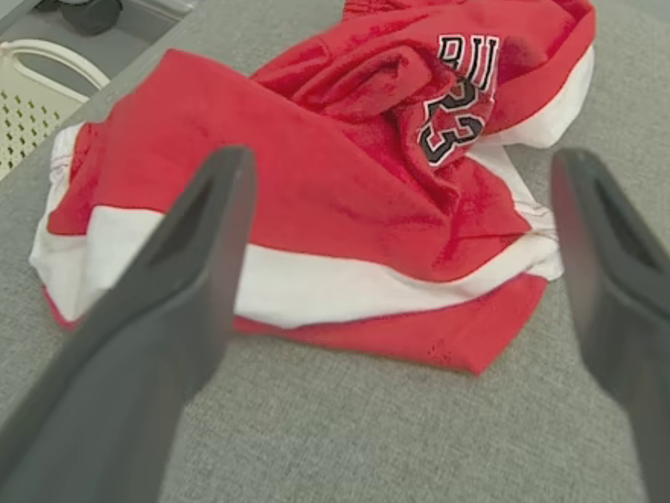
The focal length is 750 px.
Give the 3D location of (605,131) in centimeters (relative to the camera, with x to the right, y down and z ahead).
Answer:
(13.7, -6.0, 36.5)

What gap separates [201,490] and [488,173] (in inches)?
6.37

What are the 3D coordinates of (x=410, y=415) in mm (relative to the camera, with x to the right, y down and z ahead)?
(27, 57, 272)

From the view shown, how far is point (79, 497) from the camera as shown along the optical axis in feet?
0.225

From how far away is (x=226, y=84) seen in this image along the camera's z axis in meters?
0.269

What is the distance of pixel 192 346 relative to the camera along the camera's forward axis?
3.41 inches

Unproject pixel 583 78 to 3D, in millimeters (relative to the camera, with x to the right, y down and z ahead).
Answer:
(112, -77, 321)

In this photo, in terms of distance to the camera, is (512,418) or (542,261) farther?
(542,261)

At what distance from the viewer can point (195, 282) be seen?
8.4 cm

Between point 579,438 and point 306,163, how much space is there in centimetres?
13.9

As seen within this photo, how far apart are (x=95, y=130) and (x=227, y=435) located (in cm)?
13.4

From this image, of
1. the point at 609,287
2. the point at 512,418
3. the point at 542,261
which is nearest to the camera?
the point at 609,287

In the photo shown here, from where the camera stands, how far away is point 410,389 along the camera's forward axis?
0.278 metres

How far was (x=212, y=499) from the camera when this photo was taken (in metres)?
0.253

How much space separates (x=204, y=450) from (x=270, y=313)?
0.049m

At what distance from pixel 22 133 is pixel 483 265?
557 mm

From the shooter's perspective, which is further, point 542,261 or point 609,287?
point 542,261

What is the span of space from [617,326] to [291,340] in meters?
0.207

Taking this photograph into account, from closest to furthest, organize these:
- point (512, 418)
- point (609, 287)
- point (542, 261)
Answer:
point (609, 287)
point (512, 418)
point (542, 261)

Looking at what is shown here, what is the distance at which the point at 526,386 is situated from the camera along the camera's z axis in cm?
28.2

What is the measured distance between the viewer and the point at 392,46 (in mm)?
266

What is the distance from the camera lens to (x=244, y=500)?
0.834ft
